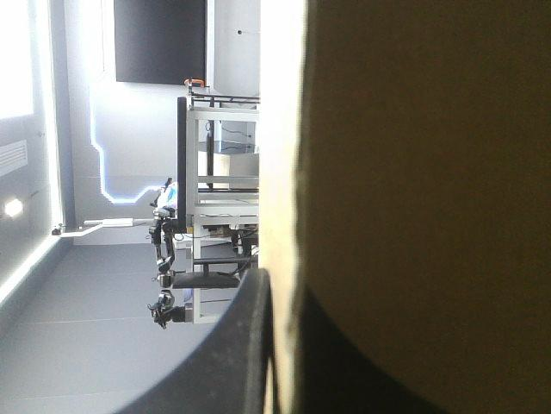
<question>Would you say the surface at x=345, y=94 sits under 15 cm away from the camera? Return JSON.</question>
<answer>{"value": true}</answer>
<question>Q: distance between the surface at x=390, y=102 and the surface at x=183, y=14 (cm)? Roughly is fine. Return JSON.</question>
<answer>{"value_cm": 470}</answer>
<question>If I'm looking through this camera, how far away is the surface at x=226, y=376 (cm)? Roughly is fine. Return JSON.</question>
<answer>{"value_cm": 7}</answer>
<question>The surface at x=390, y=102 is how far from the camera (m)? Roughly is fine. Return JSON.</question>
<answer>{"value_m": 0.08}</answer>
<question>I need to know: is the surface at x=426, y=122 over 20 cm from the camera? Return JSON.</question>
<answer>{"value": false}</answer>
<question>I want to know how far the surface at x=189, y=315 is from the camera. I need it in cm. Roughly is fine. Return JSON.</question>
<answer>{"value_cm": 280}</answer>
